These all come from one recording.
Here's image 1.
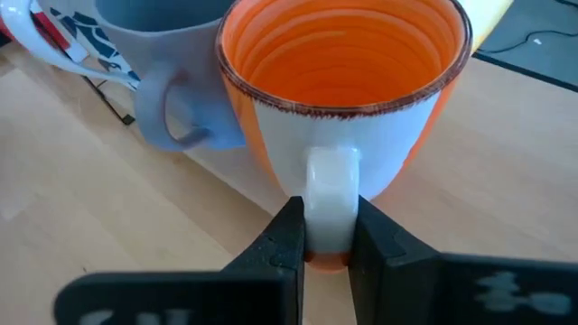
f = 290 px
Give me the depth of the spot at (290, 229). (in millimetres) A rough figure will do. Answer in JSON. {"result_mm": 77}
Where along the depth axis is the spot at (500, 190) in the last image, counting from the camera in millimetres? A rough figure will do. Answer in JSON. {"result_mm": 176}
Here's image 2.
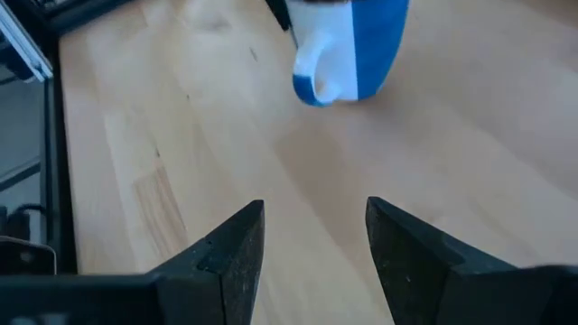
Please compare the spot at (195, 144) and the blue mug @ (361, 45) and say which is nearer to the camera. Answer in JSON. {"result": "blue mug @ (361, 45)"}
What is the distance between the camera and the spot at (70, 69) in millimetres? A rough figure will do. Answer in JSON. {"result_mm": 413}
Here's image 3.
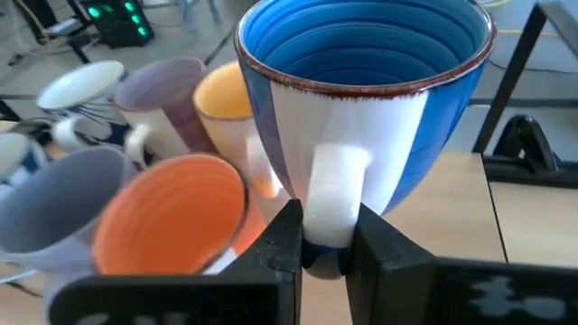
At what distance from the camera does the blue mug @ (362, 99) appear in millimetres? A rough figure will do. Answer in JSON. {"result_mm": 80}
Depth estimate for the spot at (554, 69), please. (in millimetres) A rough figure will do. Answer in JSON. {"result_mm": 1659}
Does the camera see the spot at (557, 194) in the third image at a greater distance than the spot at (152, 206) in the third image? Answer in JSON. {"result": true}
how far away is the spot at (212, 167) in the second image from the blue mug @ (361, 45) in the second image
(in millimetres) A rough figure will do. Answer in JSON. {"result_mm": 158}
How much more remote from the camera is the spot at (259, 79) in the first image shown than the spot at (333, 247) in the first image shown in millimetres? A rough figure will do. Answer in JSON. {"result_mm": 40}
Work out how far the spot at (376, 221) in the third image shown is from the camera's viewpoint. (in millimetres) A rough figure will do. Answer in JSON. {"result_mm": 82}
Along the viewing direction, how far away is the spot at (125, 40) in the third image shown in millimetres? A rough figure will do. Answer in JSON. {"result_mm": 2786}
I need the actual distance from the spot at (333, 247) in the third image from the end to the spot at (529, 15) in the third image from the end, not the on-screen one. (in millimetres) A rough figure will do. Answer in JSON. {"result_mm": 2205}
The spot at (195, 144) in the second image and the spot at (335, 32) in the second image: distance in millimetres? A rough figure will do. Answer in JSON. {"result_mm": 166}
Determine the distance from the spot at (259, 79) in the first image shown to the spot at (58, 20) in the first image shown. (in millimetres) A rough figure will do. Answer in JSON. {"result_mm": 134}
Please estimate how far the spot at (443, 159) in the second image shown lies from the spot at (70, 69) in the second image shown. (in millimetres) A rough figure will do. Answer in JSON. {"result_mm": 486}
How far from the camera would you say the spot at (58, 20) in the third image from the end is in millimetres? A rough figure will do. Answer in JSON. {"result_mm": 167}
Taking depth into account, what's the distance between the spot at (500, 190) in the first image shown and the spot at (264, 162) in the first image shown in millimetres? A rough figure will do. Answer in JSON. {"result_mm": 151}
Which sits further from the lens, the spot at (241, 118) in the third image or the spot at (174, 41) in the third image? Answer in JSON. {"result": "spot at (174, 41) in the third image"}
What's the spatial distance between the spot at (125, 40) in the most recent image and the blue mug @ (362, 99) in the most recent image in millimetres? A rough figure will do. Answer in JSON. {"result_mm": 3337}
